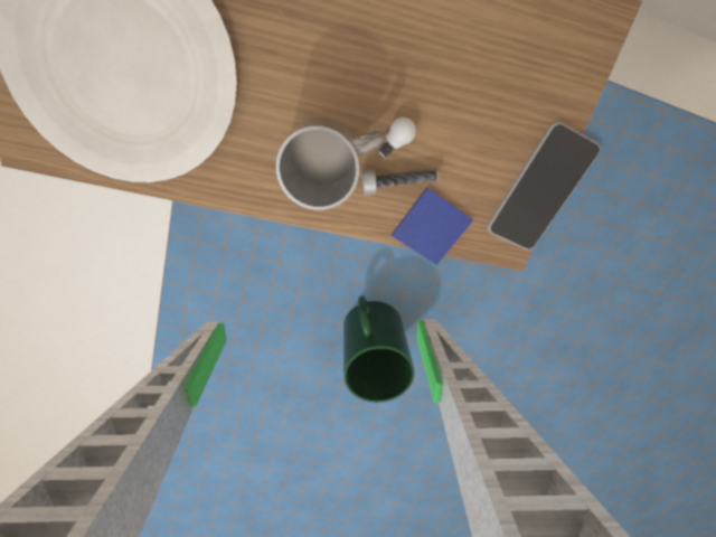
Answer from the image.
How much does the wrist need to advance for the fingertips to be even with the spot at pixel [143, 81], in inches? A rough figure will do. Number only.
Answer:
15
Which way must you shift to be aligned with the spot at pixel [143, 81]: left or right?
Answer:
left
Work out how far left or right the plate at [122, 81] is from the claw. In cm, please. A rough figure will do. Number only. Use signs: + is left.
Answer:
24
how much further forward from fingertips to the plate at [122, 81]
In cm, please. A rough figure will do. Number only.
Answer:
37
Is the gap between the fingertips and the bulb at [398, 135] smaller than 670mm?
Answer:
Yes.
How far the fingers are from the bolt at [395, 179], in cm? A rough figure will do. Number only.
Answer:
37
